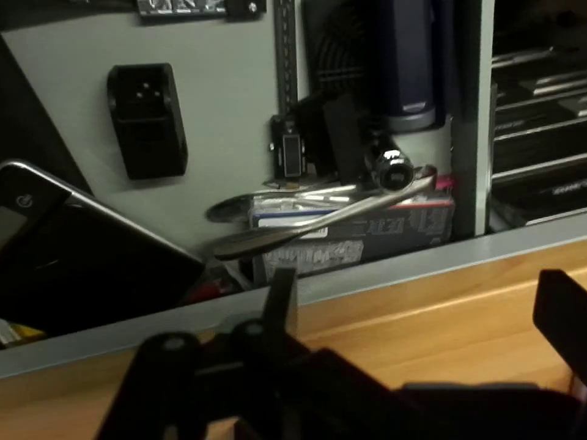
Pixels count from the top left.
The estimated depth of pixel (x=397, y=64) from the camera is 14 in.
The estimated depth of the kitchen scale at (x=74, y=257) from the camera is 16 in.
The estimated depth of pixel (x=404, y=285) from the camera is 15 in.
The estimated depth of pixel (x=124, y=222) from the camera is 16 in.
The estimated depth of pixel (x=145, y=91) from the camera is 14 in.
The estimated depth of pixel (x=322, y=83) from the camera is 15 in.
